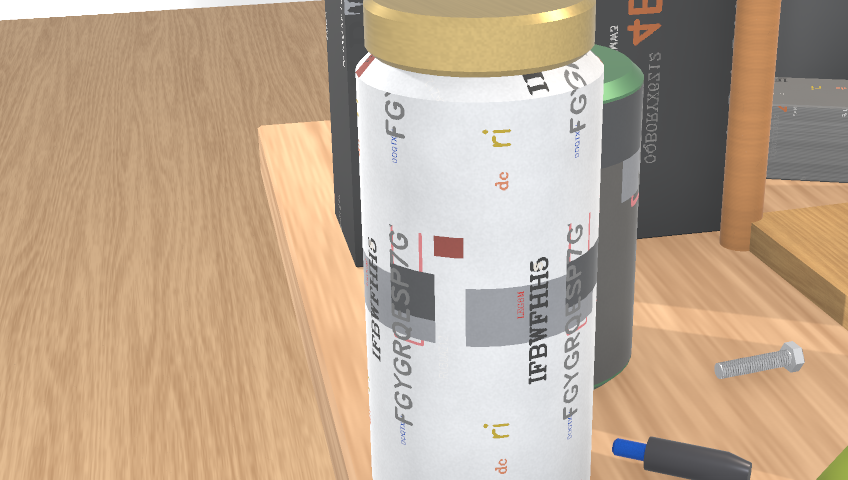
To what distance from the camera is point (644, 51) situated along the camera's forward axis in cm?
55.0

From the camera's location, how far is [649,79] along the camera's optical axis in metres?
0.555

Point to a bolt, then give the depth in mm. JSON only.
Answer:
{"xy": [763, 362], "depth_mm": 465}

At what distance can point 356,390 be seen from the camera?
465 mm

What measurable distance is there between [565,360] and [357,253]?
0.207 m

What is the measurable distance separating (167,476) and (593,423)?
163.4 centimetres

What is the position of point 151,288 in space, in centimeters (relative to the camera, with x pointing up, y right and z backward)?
(-9.5, -53.4, -260.7)

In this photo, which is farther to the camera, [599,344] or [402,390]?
[599,344]

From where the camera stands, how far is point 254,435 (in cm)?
209.0

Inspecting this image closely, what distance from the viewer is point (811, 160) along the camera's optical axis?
64.1cm

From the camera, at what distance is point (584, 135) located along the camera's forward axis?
34.4 cm

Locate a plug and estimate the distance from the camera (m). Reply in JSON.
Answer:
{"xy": [684, 459], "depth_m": 0.404}

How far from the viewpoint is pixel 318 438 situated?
2078mm

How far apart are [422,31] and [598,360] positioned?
0.546 ft

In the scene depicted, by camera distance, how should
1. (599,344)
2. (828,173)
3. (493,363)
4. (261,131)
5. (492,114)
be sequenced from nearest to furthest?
1. (492,114)
2. (493,363)
3. (599,344)
4. (828,173)
5. (261,131)

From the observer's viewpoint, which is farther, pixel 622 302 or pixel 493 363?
pixel 622 302

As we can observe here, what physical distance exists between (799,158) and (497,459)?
1.095ft

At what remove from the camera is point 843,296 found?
19.65 inches

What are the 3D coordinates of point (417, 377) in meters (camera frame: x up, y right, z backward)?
(-0.038, -0.002, -0.363)
